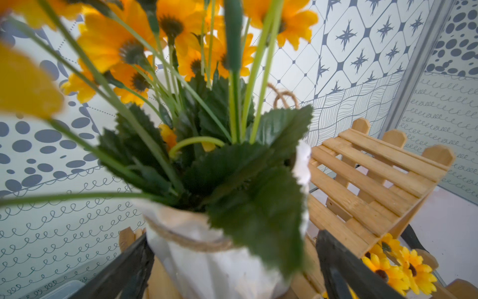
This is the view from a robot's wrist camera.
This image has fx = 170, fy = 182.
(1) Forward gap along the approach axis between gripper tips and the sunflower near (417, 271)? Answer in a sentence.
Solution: Depth-wise, along the approach, the sunflower near (417, 271) lies in front of the fingers by 4 centimeters.
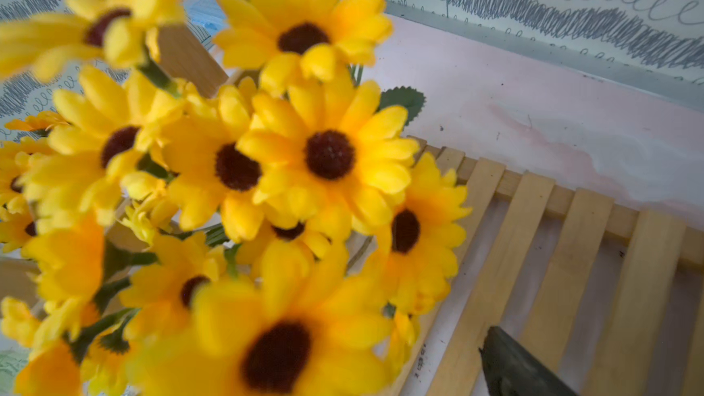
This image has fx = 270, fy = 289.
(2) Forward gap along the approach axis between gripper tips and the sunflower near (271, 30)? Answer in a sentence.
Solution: Depth-wise, along the approach, the sunflower near (271, 30) lies in front of the fingers by 3 centimeters.
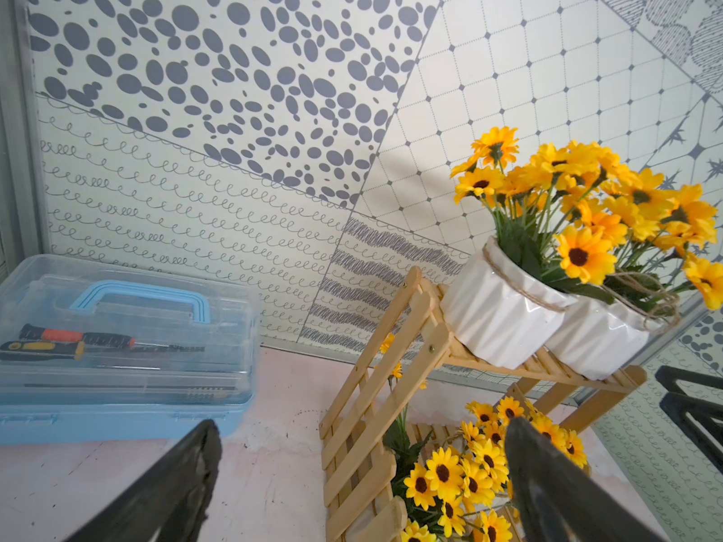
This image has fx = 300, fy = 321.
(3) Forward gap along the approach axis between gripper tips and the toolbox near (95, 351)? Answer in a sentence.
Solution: Depth-wise, along the approach, the toolbox near (95, 351) lies in front of the fingers by 19 centimeters.
